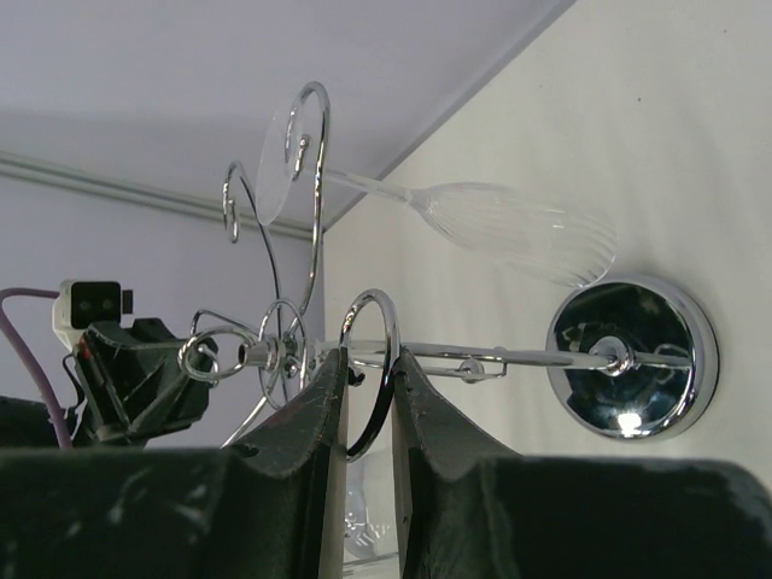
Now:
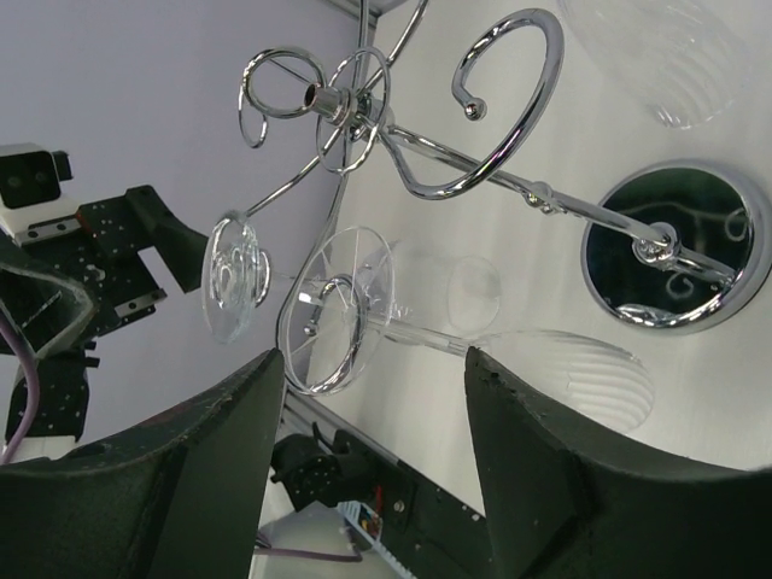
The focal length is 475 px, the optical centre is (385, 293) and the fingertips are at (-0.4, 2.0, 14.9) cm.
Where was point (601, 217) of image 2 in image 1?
[546, 362]
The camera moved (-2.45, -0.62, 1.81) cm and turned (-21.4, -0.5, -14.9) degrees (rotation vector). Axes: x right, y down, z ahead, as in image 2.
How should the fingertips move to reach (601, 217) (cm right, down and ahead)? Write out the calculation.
Match in image 1: (546, 362)
Lens distortion: small
With the camera's turn undone = (546, 362) rotated by (21.4, 0.5, 14.9) degrees = (551, 225)
Disparity in x = 551 - 601 = -50 px
Pixels from centre = 551 - 385 = 166 px
Depth = (focal length * move right - pixels from centre * move ahead) / disparity = (475 * (-2.45) - 166 * 1.81) / (-50) = (-1163.75 - 300.46) / (-50) = -1464.21 / (-50) = 29.3 cm
Right of the camera = (x - centre x) * depth / focal length = (601 - 385) * 29.3 / 475 = 13.3 cm
Down from the camera = (y - centre y) * depth / focal length = (217 - 293) * 29.3 / 475 = -4.7 cm
From the fingertips = (right, down, depth) - fingertips = (13.3, -4.7, 29.3) - (-0.4, 2.0, 14.9) = (13.7, -6.7, 14.4) cm
Between the fingers? no
